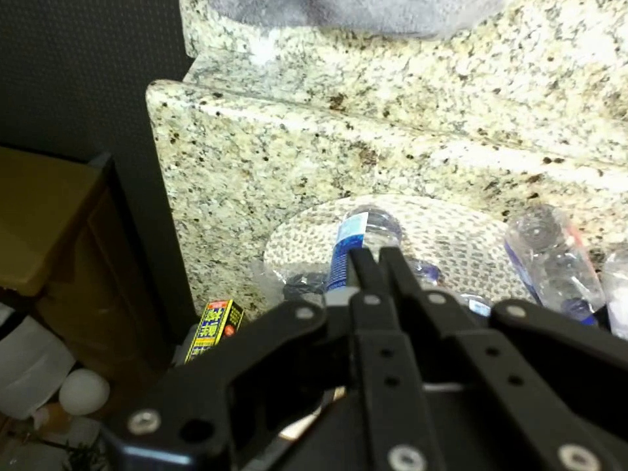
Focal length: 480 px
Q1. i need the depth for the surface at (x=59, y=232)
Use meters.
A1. Approximately 1.84m.

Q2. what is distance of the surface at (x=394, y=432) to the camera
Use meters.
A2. Approximately 0.07m.

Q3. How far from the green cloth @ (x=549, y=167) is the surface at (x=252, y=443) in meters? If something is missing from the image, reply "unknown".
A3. unknown

